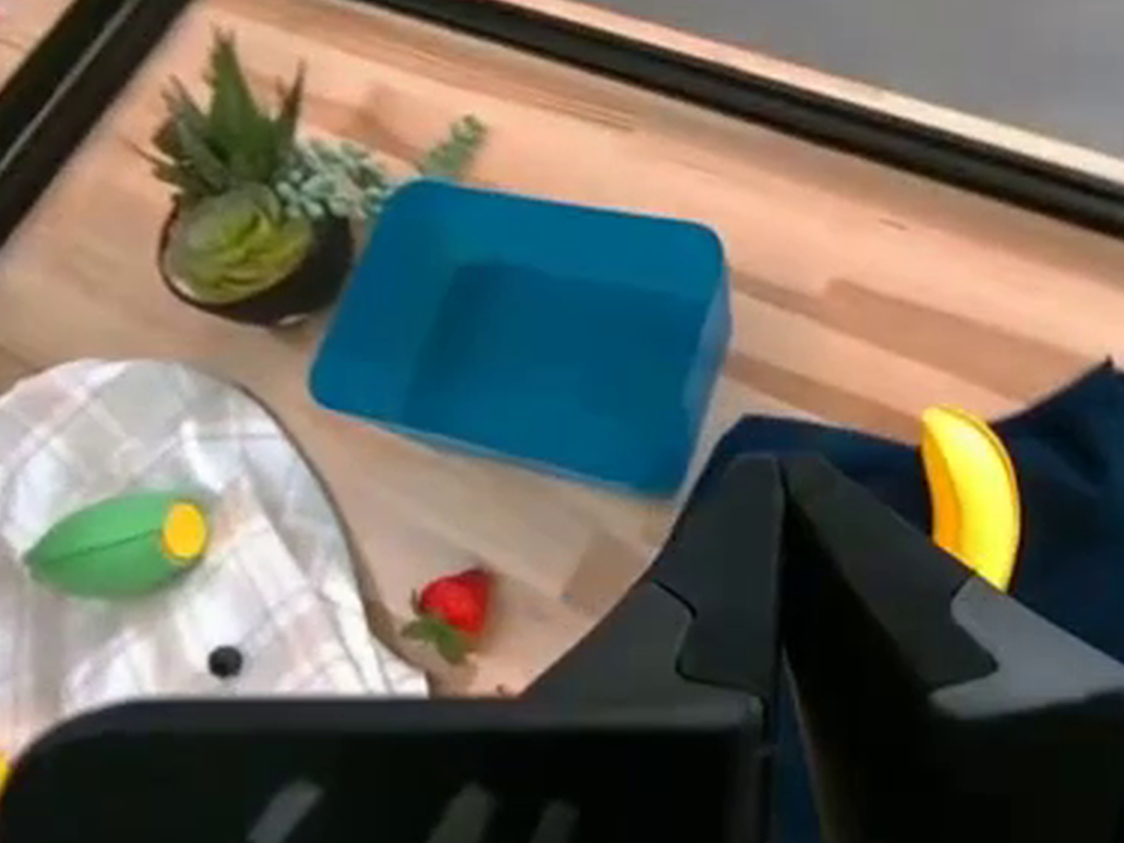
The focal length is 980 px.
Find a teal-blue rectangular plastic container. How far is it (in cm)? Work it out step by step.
Pixel: (527, 342)
Edge pixels: (495, 455), (557, 205)
Apparent size = sqrt((557 - 495)**2 + (455 - 205)**2) = 258 px
Actual size ~ 13.3 cm
Distance = focal length * actual size / apparent size = 980 * 13.3 / 258 = 50.5 cm
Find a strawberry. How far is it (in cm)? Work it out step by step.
Pixel: (452, 599)
Edge pixels: (437, 648), (462, 571)
Apparent size = sqrt((462 - 437)**2 + (648 - 571)**2) = 81 px
Actual size ~ 3.7 cm
Distance = focal length * actual size / apparent size = 980 * 3.7 / 81 = 44.8 cm
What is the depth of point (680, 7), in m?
1.722
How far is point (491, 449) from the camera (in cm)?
48.3
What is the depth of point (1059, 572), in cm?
41.4
